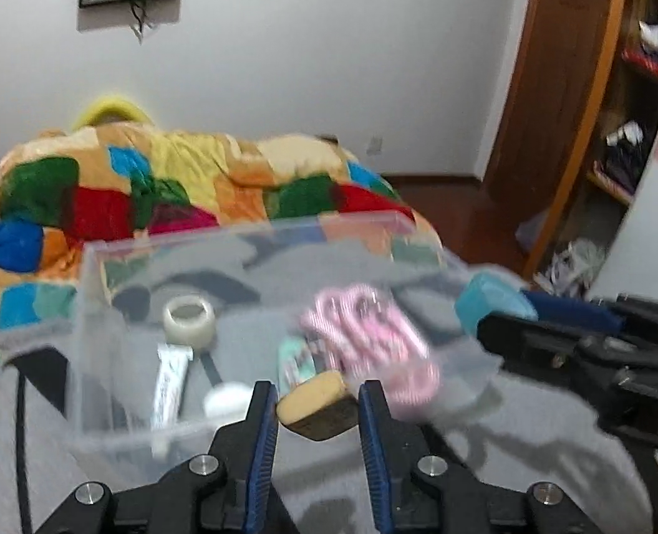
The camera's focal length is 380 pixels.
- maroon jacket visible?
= no
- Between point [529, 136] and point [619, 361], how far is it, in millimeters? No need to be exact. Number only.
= 2306
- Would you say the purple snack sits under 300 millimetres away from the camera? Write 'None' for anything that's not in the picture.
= None
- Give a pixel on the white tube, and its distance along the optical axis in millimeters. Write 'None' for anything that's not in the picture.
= [170, 377], 220 millimetres
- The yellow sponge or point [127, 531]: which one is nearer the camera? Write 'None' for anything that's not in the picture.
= point [127, 531]
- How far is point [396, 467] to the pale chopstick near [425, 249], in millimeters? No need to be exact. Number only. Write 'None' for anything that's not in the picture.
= None
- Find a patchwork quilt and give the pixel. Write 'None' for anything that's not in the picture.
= [170, 187]
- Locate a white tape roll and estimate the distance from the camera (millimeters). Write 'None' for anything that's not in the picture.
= [189, 319], 264 millimetres
